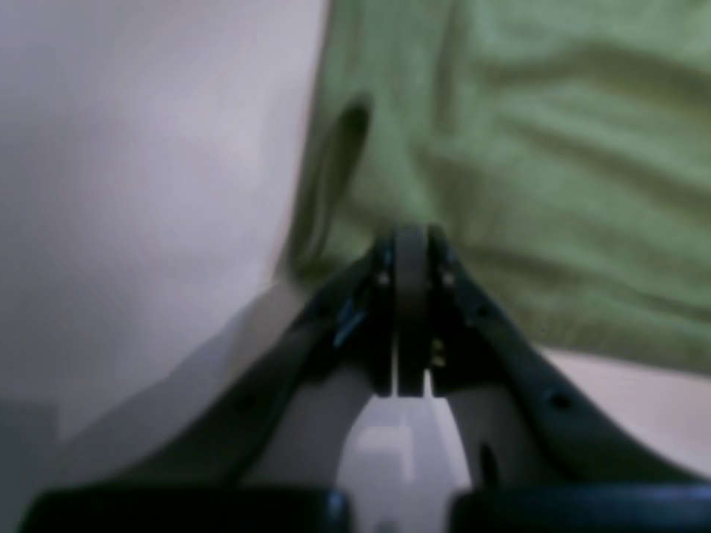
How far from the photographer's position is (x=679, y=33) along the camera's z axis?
21.9 cm

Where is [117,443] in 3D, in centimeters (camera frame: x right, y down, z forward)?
(-7.4, 5.6, 13.5)

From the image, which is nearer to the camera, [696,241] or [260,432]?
[260,432]

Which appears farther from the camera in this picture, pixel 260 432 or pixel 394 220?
pixel 394 220

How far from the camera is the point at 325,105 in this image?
0.542ft

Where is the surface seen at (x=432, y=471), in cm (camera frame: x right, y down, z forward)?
(3.0, 8.0, 15.3)

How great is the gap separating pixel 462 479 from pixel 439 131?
144mm

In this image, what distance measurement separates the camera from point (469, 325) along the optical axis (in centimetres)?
7.8

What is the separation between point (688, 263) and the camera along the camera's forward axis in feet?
0.61

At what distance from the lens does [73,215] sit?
142 mm

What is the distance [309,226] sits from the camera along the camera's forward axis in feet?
0.51

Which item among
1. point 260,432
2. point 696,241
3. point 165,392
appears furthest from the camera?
point 696,241

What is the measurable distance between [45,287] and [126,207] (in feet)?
0.11

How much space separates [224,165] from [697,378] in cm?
24.6

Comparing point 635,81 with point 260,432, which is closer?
point 260,432

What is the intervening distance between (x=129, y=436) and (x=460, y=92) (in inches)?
7.20

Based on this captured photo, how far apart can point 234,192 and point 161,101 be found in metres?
0.04

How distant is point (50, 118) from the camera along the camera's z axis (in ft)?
0.48

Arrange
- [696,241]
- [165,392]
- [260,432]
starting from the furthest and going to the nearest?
[696,241], [165,392], [260,432]

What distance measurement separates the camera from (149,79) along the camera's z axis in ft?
0.51

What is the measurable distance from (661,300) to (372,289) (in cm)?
16.4

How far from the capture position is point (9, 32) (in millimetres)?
148

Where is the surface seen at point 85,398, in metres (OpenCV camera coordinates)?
(-0.083, 0.041, 0.135)
